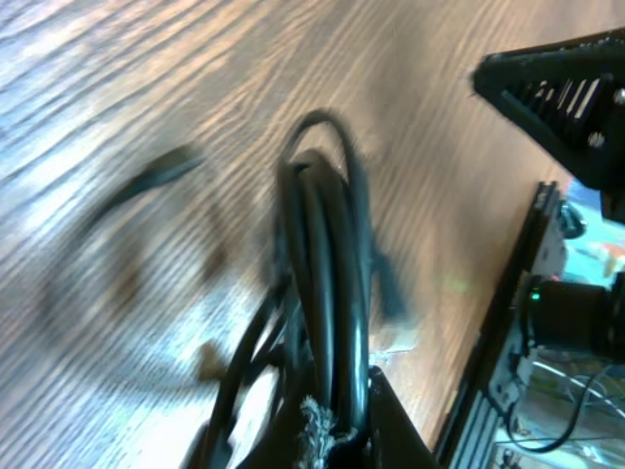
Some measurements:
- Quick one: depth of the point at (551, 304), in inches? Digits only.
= 13.6
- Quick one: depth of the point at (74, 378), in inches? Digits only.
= 6.8
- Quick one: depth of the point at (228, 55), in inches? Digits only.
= 8.2
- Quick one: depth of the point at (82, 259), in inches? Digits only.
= 6.8
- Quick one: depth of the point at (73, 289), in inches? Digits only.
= 6.8
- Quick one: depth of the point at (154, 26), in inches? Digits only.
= 7.4
